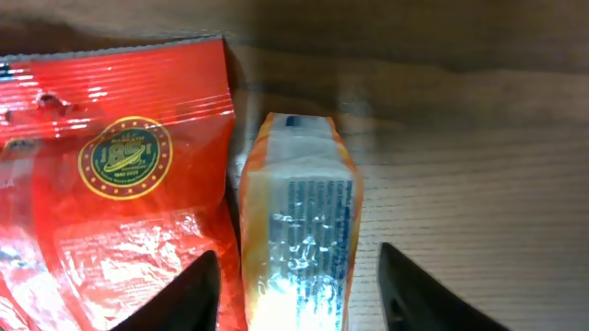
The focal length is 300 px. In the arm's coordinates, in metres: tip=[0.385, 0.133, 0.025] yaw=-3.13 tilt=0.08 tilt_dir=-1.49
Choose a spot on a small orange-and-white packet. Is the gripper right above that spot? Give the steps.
Small orange-and-white packet: pixel (299, 231)
Going straight down, the gripper lands at: (291, 273)
Gap right in the image ~ 0.002 m
Gap up in the image ~ 0.027 m
Image right, in the arm's axes = (cos(yaw), sin(yaw)) = (cos(-3.13), sin(-3.13)) = (-1.000, -0.012)
Image up, in the arm's axes = (-sin(yaw), cos(yaw)) = (0.012, -1.000)
Move = gap right * image right + gap up * image up = 0.002 * (-1.000, -0.012) + 0.027 * (0.012, -1.000) = (-0.002, -0.027) m
Target = tip + move = (0.385, 0.133) + (-0.002, -0.027) = (0.383, 0.106) m
Length of the move = sqrt((-0.002)**2 + (-0.027)**2) = 0.027 m
Lined up (within 0.02 m)? 0.027 >= 0.02, so no
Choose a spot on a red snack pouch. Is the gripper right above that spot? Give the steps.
Red snack pouch: pixel (102, 185)
Going straight down, the gripper lands at: (291, 273)
Gap right in the image ~ -0.060 m
Gap up in the image ~ 0.027 m
Image right, in the arm's axes = (cos(yaw), sin(yaw)) = (cos(-3.13), sin(-3.13)) = (-1.000, -0.012)
Image up, in the arm's axes = (-sin(yaw), cos(yaw)) = (0.012, -1.000)
Move = gap right * image right + gap up * image up = -0.060 * (-1.000, -0.012) + 0.027 * (0.012, -1.000) = (0.060, -0.026) m
Target = tip + move = (0.385, 0.133) + (0.060, -0.026) = (0.445, 0.107) m
Length of the move = sqrt(0.060**2 + (-0.026)**2) = 0.065 m
Lined up (within 0.02 m)? 0.065 >= 0.02, so no
